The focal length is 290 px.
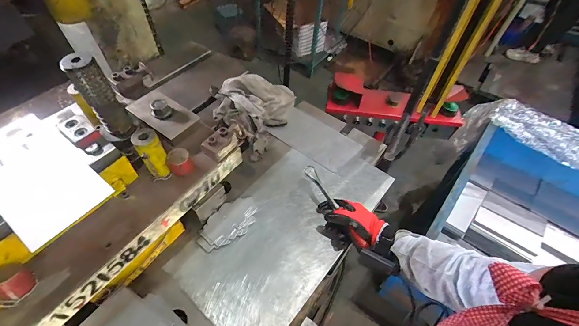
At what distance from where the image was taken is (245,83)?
829mm

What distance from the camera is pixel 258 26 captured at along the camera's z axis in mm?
2657

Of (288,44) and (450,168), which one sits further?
(288,44)

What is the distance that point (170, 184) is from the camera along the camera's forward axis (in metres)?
0.547

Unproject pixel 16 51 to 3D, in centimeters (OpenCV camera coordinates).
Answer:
(-138.2, -56.2, 146.8)

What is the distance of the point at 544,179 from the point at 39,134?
1983 mm

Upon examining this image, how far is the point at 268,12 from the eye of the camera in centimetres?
244.8

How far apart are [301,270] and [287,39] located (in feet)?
7.850

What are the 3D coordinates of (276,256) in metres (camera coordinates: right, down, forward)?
(-0.027, 0.194, 0.599)

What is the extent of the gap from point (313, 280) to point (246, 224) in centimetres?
18.1

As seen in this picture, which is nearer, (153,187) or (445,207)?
(153,187)

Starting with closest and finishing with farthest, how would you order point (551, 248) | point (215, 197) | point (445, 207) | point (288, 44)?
1. point (215, 197)
2. point (445, 207)
3. point (551, 248)
4. point (288, 44)

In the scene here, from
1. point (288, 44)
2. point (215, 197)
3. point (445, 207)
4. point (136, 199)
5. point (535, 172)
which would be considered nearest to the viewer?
point (136, 199)

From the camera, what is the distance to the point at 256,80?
856 mm

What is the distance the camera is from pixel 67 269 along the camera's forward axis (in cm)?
44.4

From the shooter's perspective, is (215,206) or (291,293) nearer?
(291,293)

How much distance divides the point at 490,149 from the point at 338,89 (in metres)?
0.854

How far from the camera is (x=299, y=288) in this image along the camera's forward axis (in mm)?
565

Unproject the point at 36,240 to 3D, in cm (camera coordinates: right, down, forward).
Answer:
(-33.9, 10.4, 38.9)

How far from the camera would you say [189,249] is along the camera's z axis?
0.601m

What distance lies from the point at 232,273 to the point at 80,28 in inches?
32.91

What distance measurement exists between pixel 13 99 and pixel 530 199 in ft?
8.996

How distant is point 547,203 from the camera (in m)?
1.432
